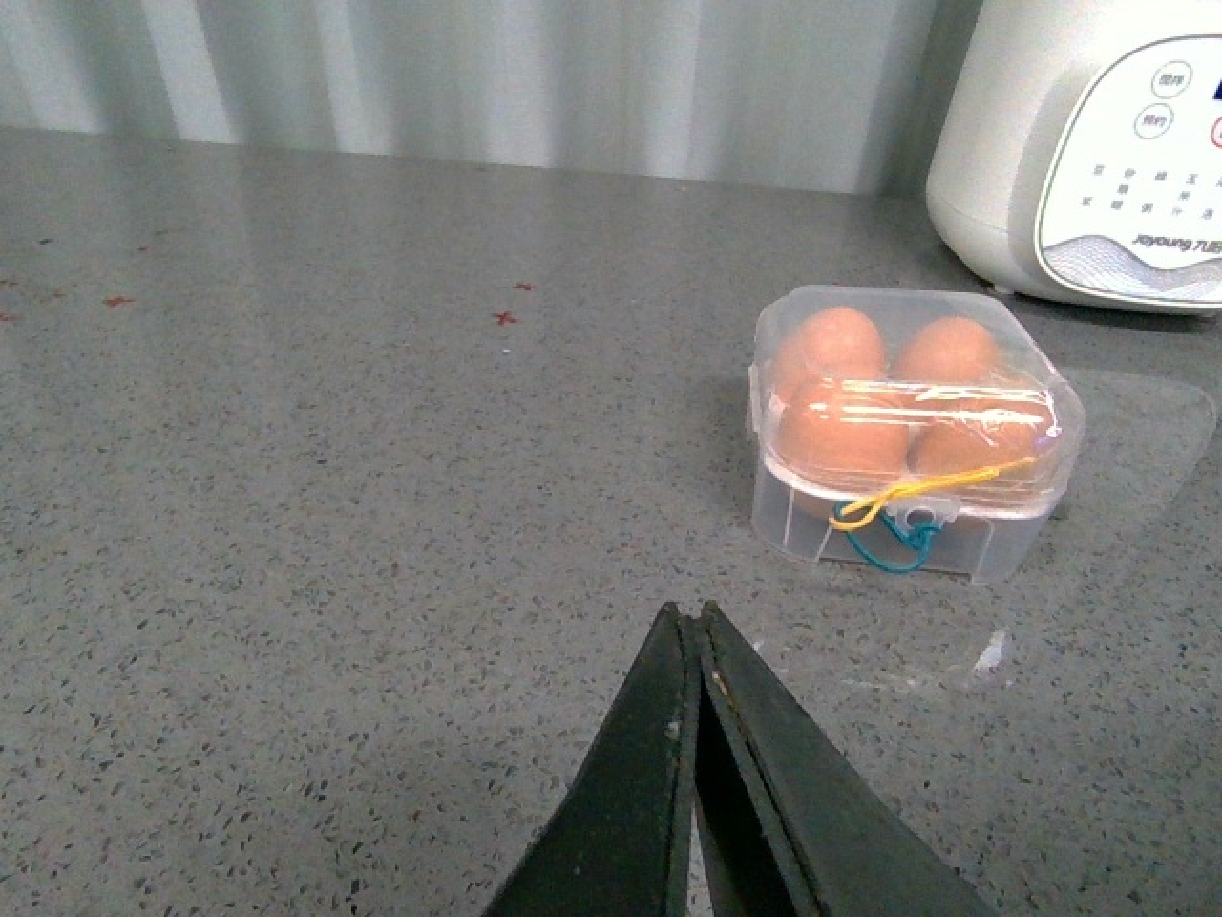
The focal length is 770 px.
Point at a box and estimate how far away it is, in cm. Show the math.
Position in the image: (919, 430)
Edge pixels: (750, 410), (1076, 450)
Size in pixels = √((1076 - 750)² + (450 - 410)²) = 328 px
Real size ≈ 10.2 cm
Distance = focal length × real size / size in pixels = 770 × 10.2 / 328 = 23.9 cm
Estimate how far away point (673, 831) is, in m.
0.062
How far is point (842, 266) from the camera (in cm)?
51.6
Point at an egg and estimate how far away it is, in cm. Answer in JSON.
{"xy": [837, 342], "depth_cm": 27.3}
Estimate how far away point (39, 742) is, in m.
0.189
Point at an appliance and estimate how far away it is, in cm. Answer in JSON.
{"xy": [1075, 186], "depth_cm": 40.6}
